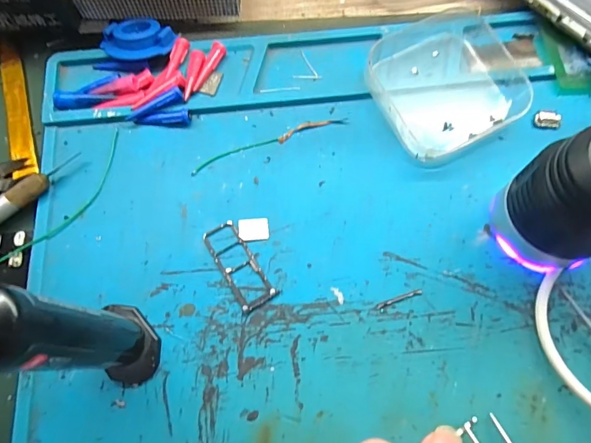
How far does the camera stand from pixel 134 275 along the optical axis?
0.531 feet

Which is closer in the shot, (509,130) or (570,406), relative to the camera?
(570,406)

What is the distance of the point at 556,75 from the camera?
19.4 cm

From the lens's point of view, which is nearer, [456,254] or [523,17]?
[456,254]

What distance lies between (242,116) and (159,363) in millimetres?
115

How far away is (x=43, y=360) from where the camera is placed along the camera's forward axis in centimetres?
9.1

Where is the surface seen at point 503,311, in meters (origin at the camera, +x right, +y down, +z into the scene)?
(0.086, 0.037, 0.160)

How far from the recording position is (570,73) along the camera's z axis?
19.5 cm

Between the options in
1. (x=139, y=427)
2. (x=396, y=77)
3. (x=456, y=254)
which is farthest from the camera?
(x=396, y=77)

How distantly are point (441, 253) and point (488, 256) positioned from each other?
0.067ft

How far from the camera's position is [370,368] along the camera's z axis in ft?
0.499

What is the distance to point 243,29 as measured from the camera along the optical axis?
0.208 metres

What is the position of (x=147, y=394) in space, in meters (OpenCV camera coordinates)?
(-0.056, 0.065, 0.147)

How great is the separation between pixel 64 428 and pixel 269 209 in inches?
4.47

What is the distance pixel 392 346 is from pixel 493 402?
0.042 m

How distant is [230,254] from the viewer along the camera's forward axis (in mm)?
165

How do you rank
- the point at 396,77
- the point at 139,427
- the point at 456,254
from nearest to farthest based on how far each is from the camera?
the point at 139,427 < the point at 456,254 < the point at 396,77

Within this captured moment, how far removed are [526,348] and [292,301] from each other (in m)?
0.095

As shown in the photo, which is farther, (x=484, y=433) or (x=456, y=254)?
(x=456, y=254)

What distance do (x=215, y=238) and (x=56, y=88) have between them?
109mm

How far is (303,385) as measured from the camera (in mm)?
150

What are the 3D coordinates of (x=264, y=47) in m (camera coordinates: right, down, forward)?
(-0.016, -0.088, 0.197)

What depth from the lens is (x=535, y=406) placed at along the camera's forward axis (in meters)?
0.148
